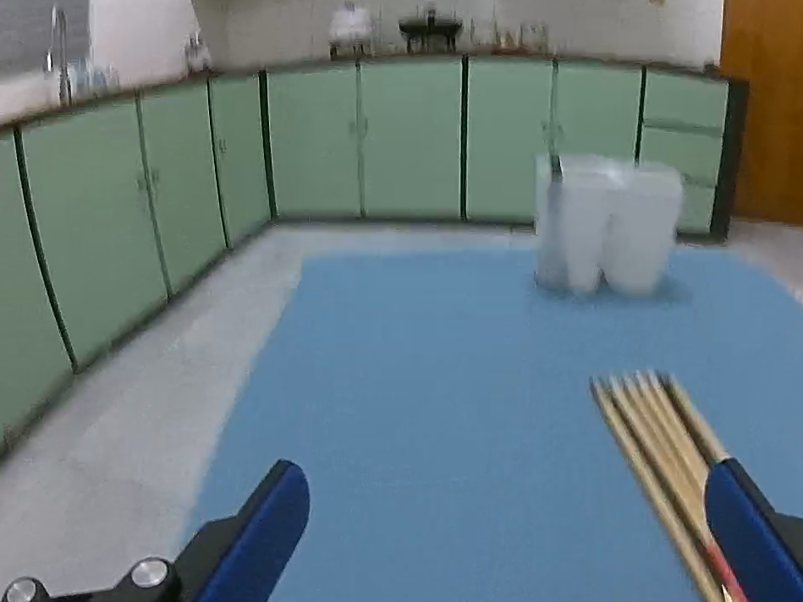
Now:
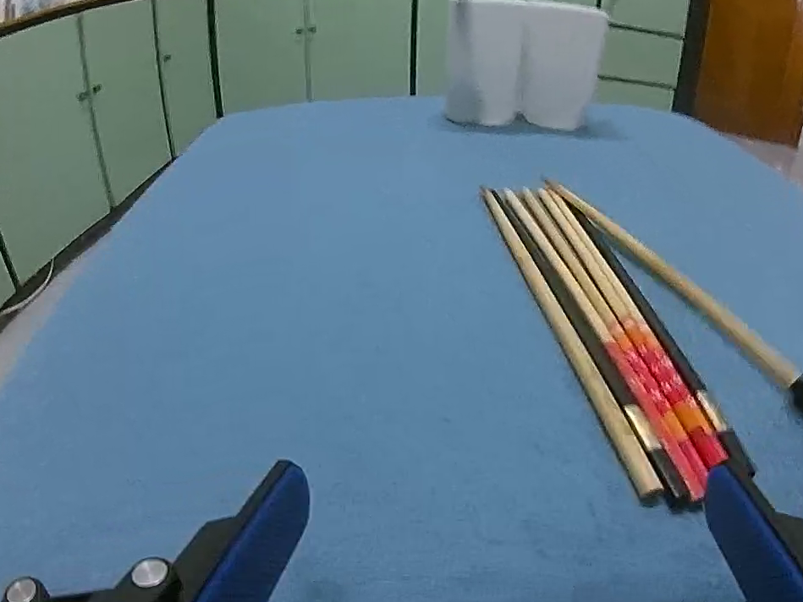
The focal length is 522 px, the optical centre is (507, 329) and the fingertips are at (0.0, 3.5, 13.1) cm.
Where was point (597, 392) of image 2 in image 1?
[702, 580]
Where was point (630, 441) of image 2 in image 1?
out of view
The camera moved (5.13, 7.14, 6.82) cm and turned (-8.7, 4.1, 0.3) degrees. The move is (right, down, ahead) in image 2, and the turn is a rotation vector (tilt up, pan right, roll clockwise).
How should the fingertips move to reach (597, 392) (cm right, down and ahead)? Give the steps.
Same point in image 1: (702, 580)
Lens distortion: too large to triangulate
Estimated depth ≈ 18.9 cm
Right of the camera = (x − centre x) × depth / focal length = (597 − 507) × 18.9 / 522 = 3.3 cm
Down from the camera = (y − centre y) × depth / focal length = (392 − 329) × 18.9 / 522 = 2.3 cm
From the fingertips = (right, down, depth) − fingertips = (3.3, 2.3, 18.9) − (0.0, 3.5, 13.1) = (3.3, -1.2, 5.8) cm
Between the fingers? no
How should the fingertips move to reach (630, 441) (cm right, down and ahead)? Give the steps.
Same point in image 1: out of view, so can't triangulate
Estimated depth ≈ 17.0 cm
Right of the camera ≈ 4.2 cm
Down from the camera ≈ 3.8 cm
From the fingertips = (right, down, depth) − fingertips = (4.2, 3.8, 17.0) − (0.0, 3.5, 13.1) = (4.2, 0.3, 3.9) cm
Between the fingers? no
